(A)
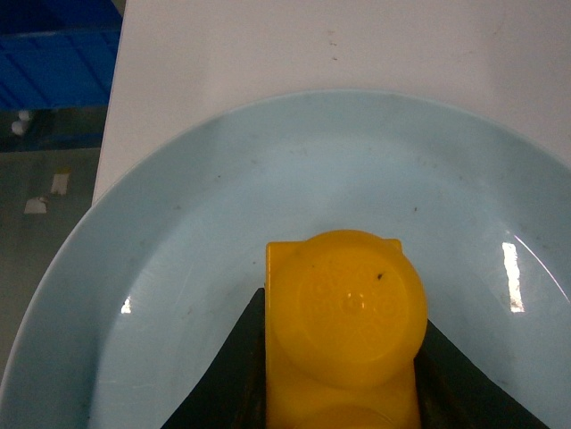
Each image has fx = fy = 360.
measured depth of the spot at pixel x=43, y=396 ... 10.3 cm
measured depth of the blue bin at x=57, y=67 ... 64.6 cm
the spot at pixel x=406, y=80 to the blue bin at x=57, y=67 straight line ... 72.3 cm
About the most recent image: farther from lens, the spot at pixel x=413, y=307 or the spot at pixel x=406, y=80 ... the spot at pixel x=406, y=80
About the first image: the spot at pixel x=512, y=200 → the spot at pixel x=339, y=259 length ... 7.9 cm
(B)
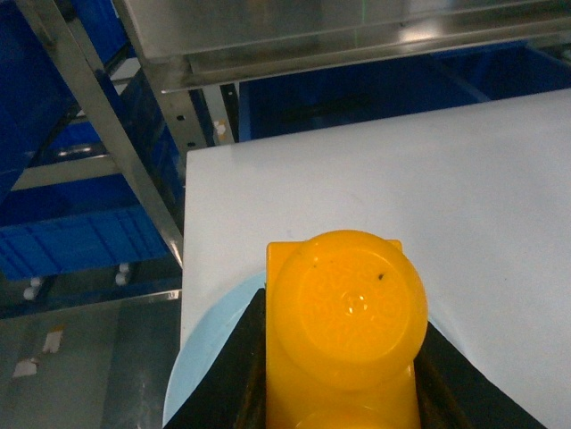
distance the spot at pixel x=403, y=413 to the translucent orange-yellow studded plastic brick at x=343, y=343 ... 2.5 cm
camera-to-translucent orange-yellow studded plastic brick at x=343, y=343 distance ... 6.0 cm
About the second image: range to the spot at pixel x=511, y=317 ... 25.3 cm
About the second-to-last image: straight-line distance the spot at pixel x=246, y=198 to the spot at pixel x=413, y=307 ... 7.5 cm
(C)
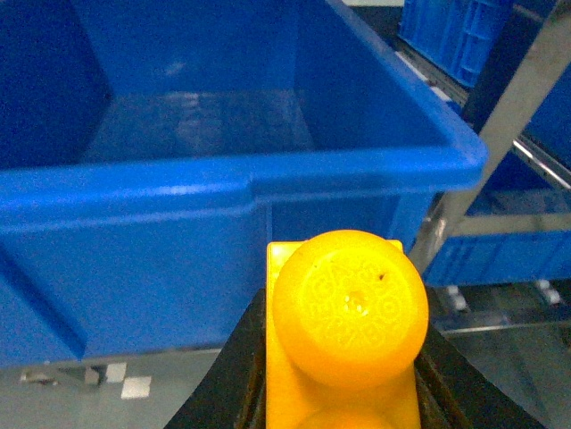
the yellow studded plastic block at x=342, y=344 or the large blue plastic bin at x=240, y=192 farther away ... the large blue plastic bin
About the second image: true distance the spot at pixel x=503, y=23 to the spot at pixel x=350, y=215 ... 22.7 cm
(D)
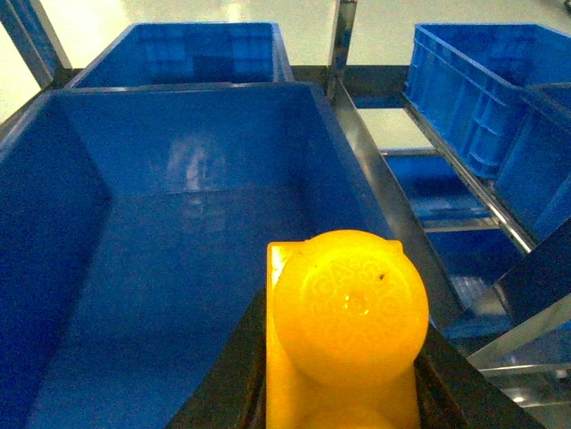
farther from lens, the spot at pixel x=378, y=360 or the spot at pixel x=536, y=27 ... the spot at pixel x=536, y=27
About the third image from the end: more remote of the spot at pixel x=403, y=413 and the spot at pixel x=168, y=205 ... the spot at pixel x=168, y=205
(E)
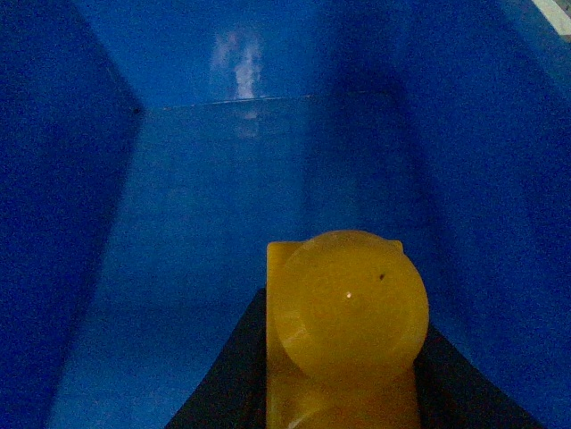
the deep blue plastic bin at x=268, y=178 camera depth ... 35.7 cm
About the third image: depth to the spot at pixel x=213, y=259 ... 19.0 cm
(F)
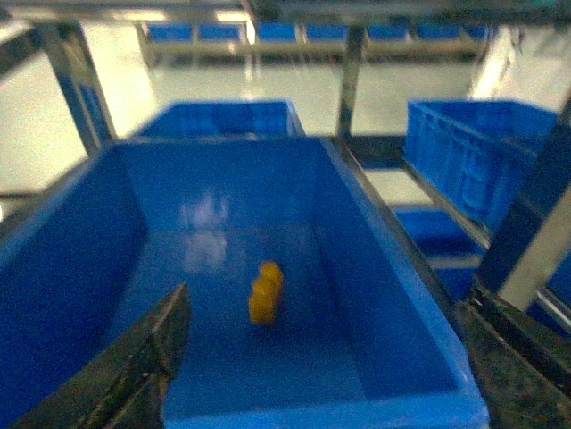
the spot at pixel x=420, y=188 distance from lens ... 96.4 cm
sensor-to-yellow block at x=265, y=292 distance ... 44.0 cm
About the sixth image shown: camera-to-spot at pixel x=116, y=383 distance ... 6.8 cm
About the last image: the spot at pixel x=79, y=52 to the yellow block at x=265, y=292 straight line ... 73.7 cm
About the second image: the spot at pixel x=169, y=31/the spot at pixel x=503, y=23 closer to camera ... the spot at pixel x=169, y=31
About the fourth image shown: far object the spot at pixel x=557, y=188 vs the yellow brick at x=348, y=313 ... the spot at pixel x=557, y=188
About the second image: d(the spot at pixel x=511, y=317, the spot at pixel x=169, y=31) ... 33.5 cm
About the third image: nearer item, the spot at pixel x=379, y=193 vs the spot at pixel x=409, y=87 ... the spot at pixel x=379, y=193
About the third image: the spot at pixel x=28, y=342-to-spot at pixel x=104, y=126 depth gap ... 28.3 cm
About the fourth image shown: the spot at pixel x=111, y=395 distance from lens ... 34.9 cm
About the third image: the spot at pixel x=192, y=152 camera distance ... 47.3 cm
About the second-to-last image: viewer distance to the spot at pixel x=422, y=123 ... 32.9 cm
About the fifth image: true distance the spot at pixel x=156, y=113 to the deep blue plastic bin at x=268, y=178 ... 17.3 cm
